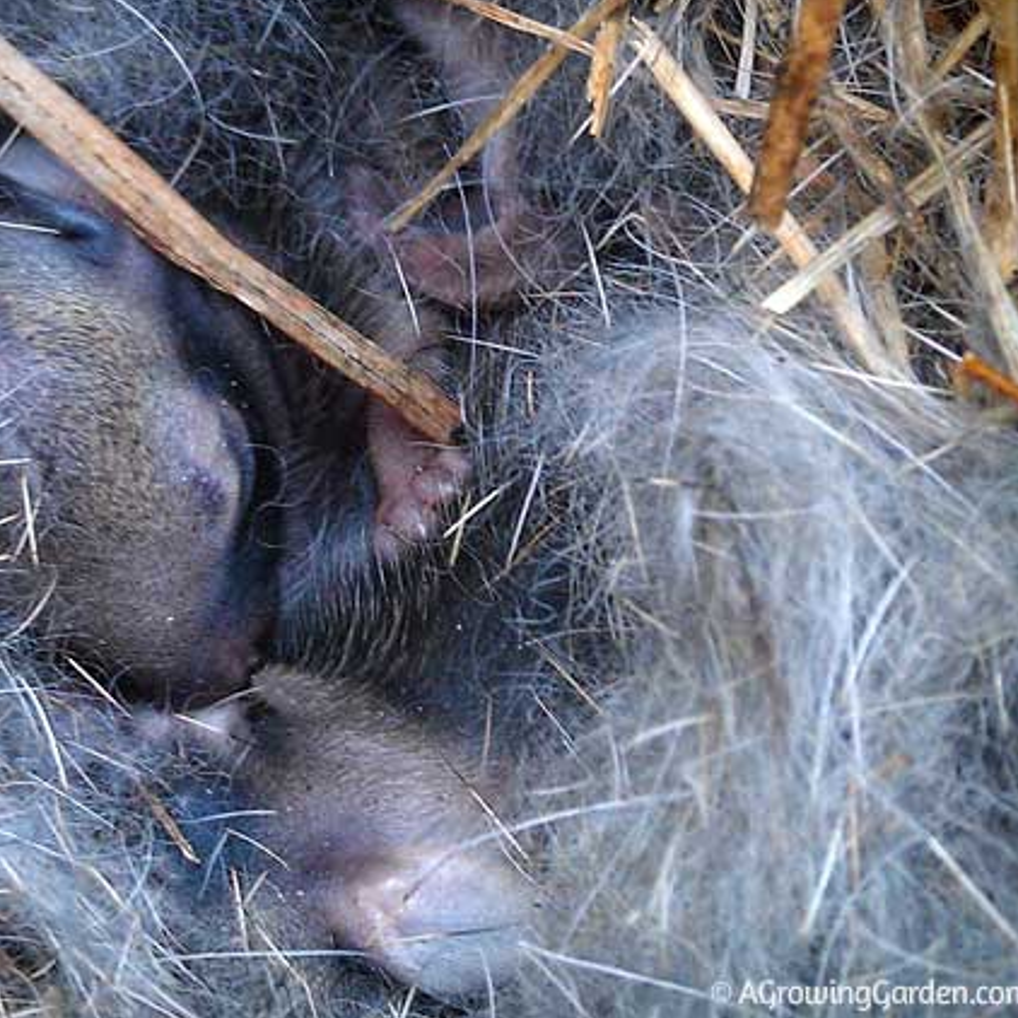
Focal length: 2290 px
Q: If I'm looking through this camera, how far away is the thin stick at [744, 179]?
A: about 18.7 cm
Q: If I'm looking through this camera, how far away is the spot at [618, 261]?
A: about 20.2 cm
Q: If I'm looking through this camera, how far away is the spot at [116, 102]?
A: about 20.7 cm
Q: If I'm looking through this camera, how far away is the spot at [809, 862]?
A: about 17.3 cm
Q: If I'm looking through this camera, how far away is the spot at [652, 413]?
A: about 18.6 cm
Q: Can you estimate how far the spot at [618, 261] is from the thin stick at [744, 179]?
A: about 1.8 cm
